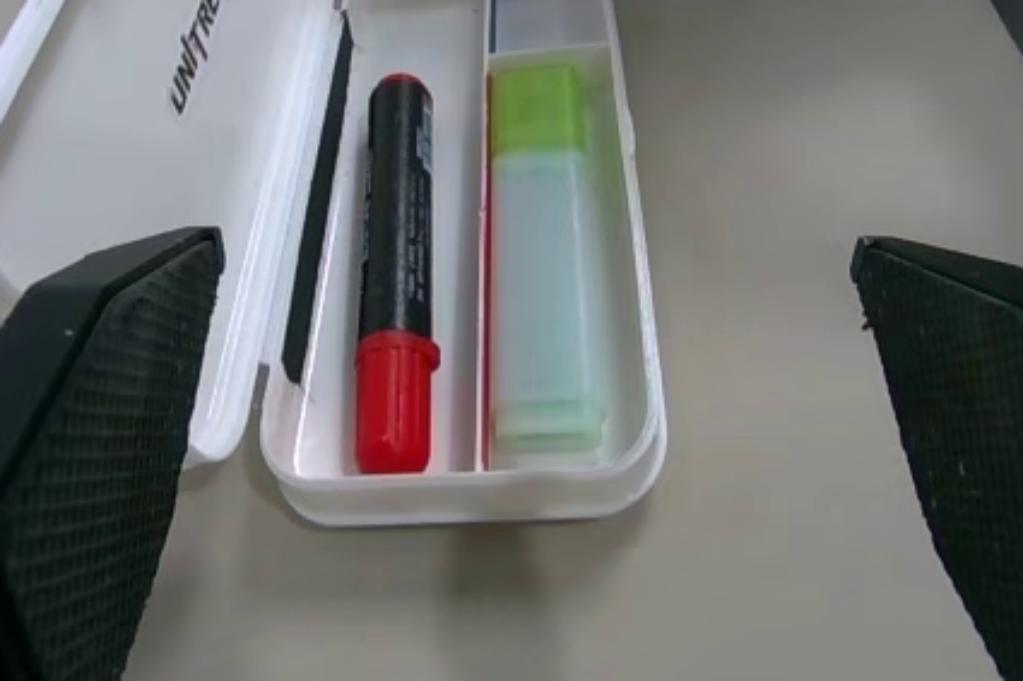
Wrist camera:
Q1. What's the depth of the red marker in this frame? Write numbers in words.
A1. twenty-one centimetres

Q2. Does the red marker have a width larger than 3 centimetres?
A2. no

